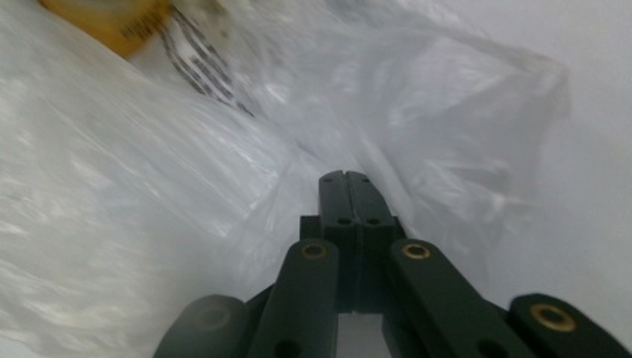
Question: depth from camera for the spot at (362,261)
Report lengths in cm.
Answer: 8.3 centimetres

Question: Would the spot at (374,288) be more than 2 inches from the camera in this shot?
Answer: yes

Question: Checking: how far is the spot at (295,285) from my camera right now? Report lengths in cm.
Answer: 6.2 centimetres

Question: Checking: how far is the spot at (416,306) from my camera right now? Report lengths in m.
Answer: 0.060 metres

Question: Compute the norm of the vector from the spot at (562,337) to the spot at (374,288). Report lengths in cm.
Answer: 3.9 centimetres

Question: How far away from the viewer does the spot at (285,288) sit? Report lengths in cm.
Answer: 6.1 centimetres

